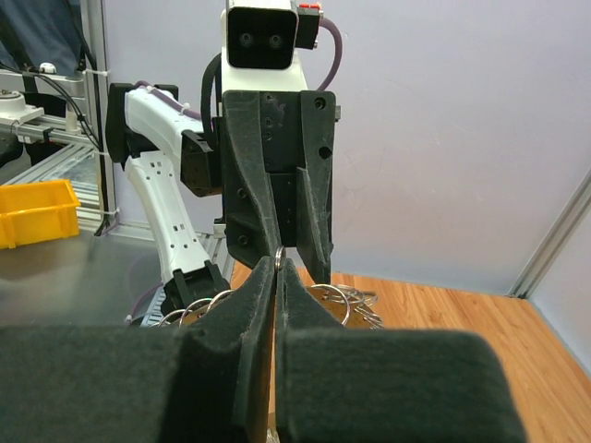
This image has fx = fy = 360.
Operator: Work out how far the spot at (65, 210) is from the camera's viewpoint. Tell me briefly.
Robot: The camera is 702 mm from the spot at (65, 210).
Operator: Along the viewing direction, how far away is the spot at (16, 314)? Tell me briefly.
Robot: 564 mm from the camera.
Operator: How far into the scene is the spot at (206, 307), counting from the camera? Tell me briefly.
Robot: Estimated at 490 mm.
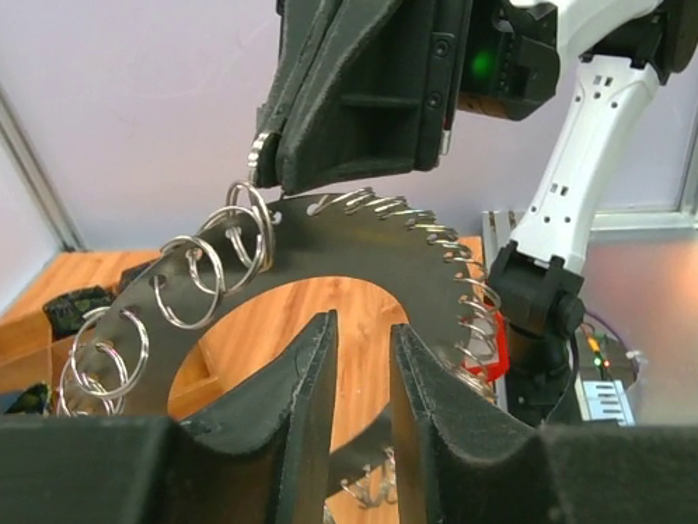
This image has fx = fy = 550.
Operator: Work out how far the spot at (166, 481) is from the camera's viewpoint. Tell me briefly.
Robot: The camera is 34 mm from the spot at (166, 481).
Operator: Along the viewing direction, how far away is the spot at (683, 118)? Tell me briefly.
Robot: 712 mm from the camera.
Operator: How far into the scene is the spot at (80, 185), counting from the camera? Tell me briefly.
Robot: Estimated at 923 mm.
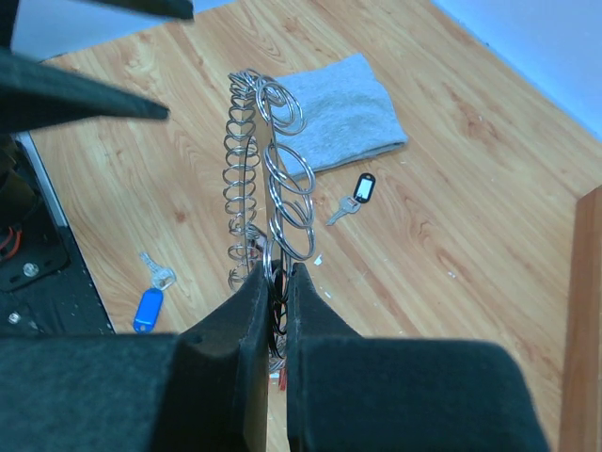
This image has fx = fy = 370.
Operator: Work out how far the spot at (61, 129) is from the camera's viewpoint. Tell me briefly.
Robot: The camera is 487 mm from the spot at (61, 129).
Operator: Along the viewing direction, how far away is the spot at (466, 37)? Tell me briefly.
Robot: 643 mm from the camera.
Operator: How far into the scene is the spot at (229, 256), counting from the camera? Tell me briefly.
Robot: Estimated at 420 mm.
